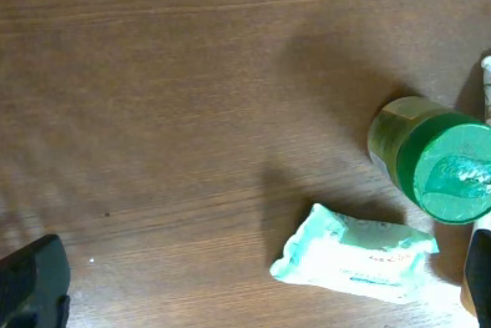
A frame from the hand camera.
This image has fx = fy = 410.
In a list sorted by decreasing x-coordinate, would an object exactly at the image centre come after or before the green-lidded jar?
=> after
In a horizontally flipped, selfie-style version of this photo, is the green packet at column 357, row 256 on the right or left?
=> left
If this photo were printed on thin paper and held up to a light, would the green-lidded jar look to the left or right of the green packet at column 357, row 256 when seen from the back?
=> left
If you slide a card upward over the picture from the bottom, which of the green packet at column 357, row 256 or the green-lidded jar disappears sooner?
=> the green packet
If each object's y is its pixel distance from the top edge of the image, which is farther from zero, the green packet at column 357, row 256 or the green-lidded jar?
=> the green packet
